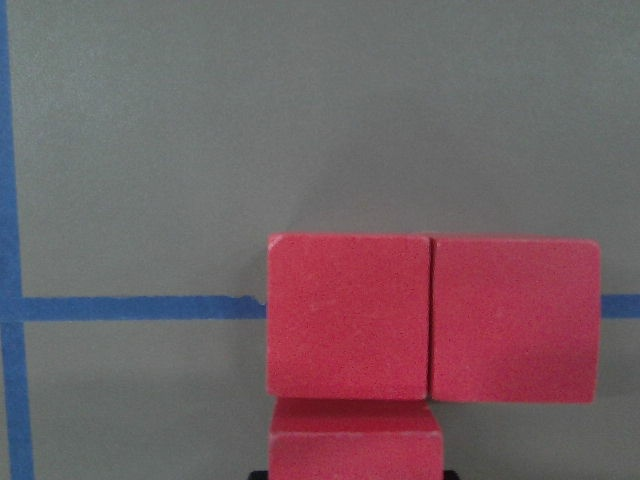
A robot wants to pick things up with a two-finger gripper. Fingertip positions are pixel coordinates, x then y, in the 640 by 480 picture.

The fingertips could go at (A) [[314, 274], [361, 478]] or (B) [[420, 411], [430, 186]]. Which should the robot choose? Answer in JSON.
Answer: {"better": "B", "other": "finger_hits_object"}

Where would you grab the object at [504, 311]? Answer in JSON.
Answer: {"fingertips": [[406, 404], [427, 194]]}

